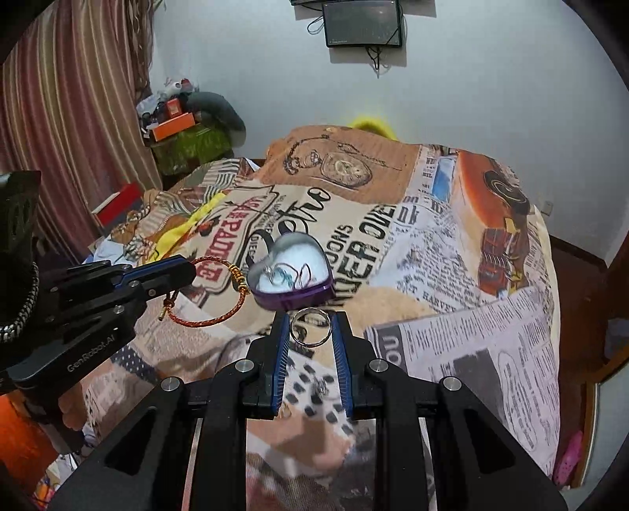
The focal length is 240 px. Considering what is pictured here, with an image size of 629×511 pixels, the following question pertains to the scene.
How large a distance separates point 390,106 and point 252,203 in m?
1.107

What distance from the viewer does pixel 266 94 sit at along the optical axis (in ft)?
4.252

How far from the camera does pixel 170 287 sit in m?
0.142

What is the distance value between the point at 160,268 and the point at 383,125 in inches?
54.76

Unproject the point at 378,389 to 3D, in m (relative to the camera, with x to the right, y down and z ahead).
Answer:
(0.024, 0.043, 0.070)

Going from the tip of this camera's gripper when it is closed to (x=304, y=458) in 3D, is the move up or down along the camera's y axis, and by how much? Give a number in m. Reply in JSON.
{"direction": "down", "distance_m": 0.110}

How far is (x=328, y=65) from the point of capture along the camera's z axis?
3.391 feet

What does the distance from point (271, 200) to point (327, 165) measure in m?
0.191

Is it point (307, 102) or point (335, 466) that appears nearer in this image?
point (335, 466)

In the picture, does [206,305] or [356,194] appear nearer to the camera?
[206,305]

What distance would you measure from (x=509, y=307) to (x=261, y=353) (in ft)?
1.063

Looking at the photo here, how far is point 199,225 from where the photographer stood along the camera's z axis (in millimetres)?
418

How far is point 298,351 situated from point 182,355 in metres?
0.137

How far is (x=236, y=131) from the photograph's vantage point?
158.9cm

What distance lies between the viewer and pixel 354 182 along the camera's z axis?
1.770 feet

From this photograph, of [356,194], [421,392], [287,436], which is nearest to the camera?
[421,392]

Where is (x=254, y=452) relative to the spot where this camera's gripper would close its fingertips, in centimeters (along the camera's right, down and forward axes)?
(-4.0, 10.9, 0.8)

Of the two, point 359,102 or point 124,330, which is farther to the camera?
point 359,102

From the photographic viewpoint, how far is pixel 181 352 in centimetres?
23.8

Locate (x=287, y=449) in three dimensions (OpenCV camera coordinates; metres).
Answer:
(-0.014, 0.143, 0.141)

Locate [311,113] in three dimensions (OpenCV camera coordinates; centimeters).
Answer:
(3.3, -89.8, 129.3)

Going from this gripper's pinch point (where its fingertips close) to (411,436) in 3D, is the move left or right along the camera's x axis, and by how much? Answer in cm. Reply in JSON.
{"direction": "right", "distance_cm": 2.7}

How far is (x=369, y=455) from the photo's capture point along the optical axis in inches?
5.30

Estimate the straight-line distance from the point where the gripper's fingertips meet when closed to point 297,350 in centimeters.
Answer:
9.8

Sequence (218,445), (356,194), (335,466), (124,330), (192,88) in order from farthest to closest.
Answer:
1. (192,88)
2. (356,194)
3. (335,466)
4. (124,330)
5. (218,445)

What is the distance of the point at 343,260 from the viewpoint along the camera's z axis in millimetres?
321

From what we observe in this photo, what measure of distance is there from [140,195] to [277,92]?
1020mm
